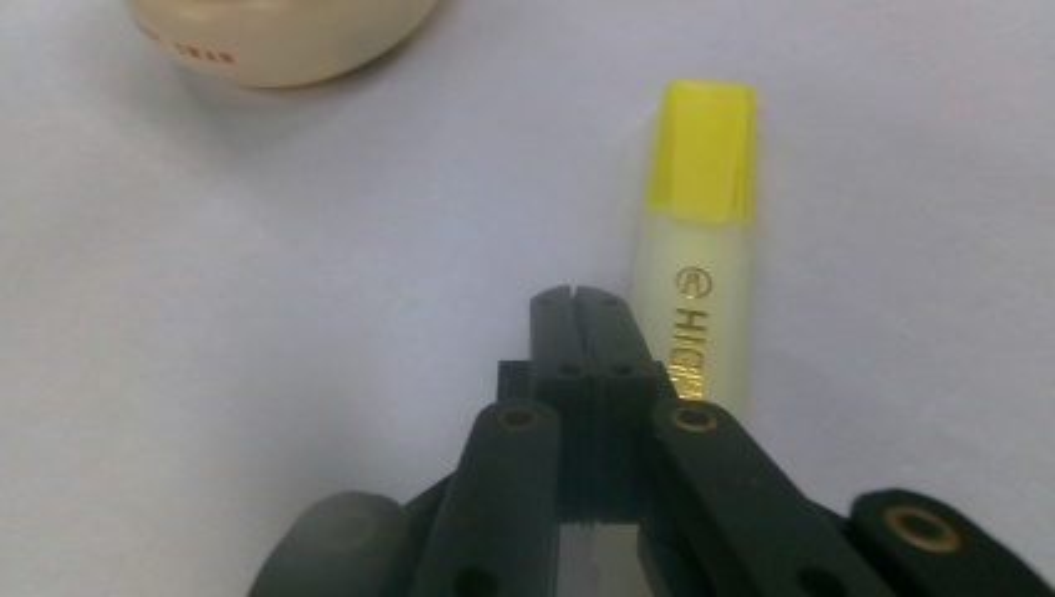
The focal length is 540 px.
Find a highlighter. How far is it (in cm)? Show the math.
Pixel: (695, 249)
Opposite edges: (638, 242), (750, 249)
Size in the image = √((750 - 638)² + (249 - 242)²) = 112 px
True size ≈ 2.5 cm
Depth = focal length · true size / size in the image = 540 · 2.5 / 112 = 12.1 cm
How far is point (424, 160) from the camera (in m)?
0.15
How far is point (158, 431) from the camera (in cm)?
12.6
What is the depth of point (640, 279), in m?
0.12
